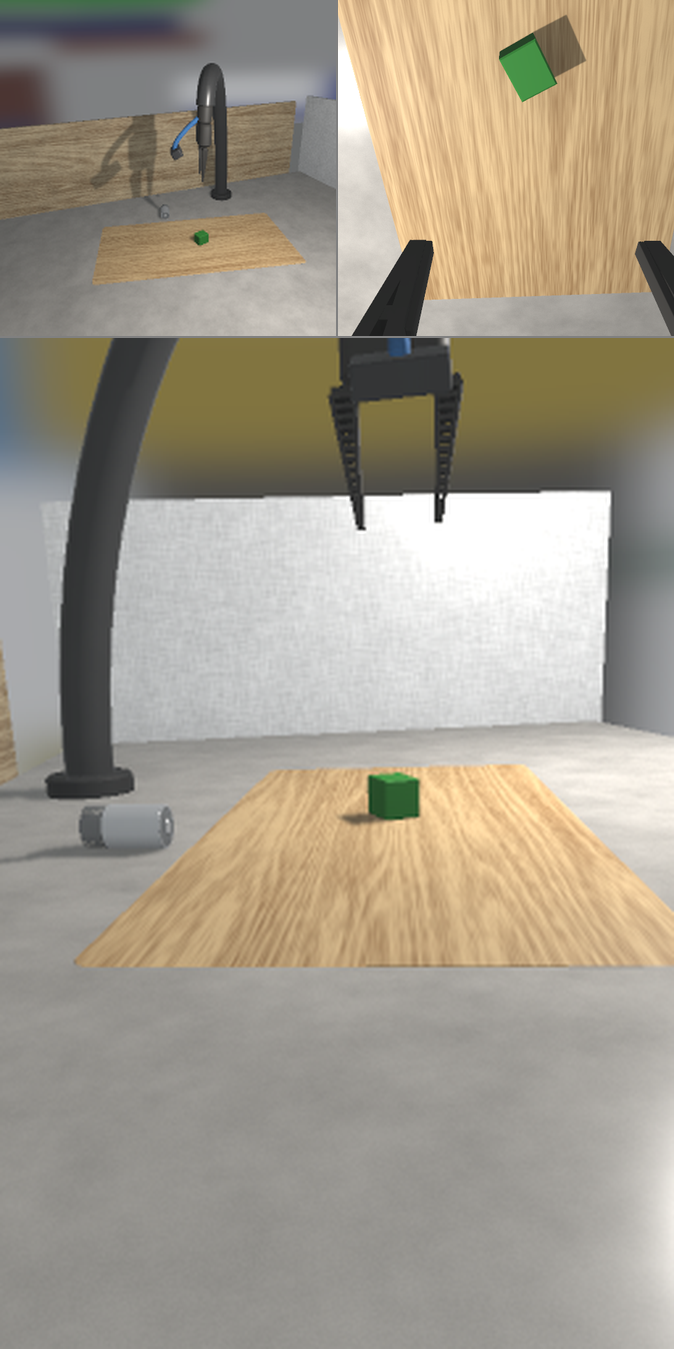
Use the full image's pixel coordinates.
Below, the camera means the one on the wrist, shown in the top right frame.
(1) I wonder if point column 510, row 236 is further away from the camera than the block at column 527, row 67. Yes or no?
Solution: yes
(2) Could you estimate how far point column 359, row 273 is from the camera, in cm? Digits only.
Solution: 41.5
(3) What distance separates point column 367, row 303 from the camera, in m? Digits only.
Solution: 0.440
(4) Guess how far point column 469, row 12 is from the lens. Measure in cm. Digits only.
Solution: 28.0
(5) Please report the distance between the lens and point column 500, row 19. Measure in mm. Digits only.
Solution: 282
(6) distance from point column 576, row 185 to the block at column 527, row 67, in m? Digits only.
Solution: 0.140
